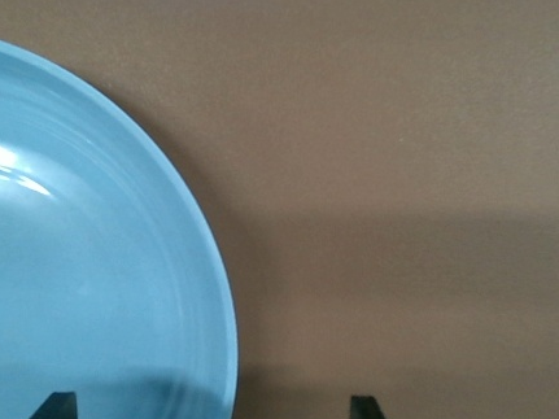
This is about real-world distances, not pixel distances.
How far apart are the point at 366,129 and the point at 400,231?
38 millimetres

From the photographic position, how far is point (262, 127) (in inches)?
6.84

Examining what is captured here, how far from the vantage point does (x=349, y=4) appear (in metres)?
0.17

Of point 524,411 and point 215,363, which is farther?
point 524,411

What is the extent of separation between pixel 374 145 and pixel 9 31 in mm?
131

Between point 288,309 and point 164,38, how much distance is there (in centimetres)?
10.3

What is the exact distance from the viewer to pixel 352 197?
0.581 ft

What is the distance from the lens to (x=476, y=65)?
17.5 centimetres

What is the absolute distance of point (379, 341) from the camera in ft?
0.60

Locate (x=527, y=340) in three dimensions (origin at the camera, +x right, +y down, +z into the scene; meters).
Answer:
(0.089, 0.048, 0.184)

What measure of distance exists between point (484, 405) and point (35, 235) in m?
0.17

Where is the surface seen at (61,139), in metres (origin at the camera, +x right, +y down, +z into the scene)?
(-0.073, -0.023, 0.164)

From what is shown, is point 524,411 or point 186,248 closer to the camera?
point 186,248

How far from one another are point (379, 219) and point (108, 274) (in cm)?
9.7

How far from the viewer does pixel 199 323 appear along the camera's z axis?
0.17 metres

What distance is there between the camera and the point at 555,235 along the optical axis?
18.1 cm

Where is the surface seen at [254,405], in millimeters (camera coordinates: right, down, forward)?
(-9, 72, 182)

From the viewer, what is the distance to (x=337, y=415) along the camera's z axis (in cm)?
18.3

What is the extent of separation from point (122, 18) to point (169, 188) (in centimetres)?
6.1

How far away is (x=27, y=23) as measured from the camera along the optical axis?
0.17 metres
